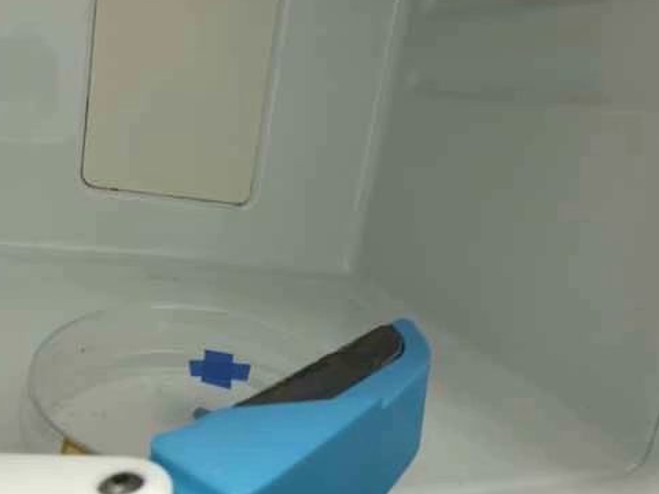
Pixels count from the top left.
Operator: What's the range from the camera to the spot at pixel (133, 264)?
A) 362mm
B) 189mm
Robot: A
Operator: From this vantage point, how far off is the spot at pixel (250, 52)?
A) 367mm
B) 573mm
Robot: A
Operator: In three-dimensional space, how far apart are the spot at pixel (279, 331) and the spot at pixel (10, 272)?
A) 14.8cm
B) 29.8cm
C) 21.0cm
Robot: A
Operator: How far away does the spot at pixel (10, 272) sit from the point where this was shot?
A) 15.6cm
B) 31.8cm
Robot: B
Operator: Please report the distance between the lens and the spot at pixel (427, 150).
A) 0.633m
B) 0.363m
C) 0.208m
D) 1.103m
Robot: B
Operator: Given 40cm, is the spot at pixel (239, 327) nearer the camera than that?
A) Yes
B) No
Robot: A
